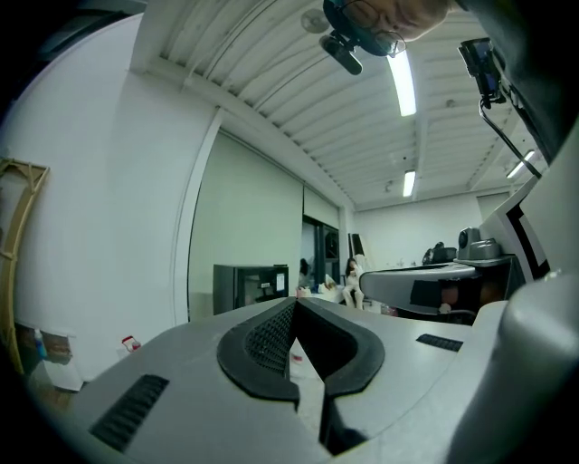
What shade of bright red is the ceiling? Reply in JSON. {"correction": "The ceiling is not red", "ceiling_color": "white"}
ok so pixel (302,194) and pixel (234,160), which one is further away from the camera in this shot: pixel (302,194)
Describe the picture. A fisheye view from a gripper shows a white room with long ceiling lights, a dark box-shaped appliance by a pale panel, and part of a person's head at the top.
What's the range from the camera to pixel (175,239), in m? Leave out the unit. 0.88
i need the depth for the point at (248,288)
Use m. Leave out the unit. 0.70
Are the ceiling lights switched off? No, the ceiling lights are on.
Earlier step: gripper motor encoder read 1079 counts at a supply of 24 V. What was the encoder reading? 1079 counts
